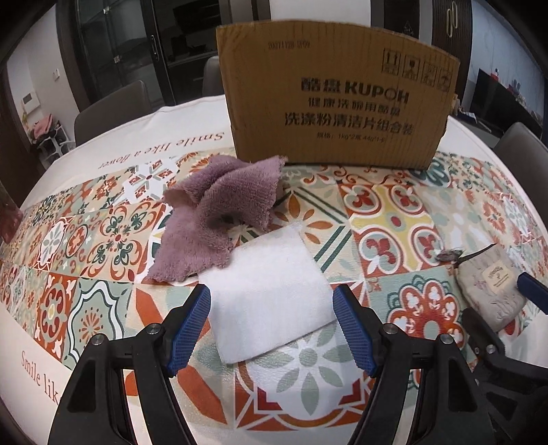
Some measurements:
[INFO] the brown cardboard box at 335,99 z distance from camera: 15.1cm
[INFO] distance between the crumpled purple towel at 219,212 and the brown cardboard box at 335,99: 13.8cm
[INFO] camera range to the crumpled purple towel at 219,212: 14.4cm
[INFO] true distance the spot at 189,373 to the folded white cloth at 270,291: 7.9cm
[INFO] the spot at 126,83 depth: 97.4cm
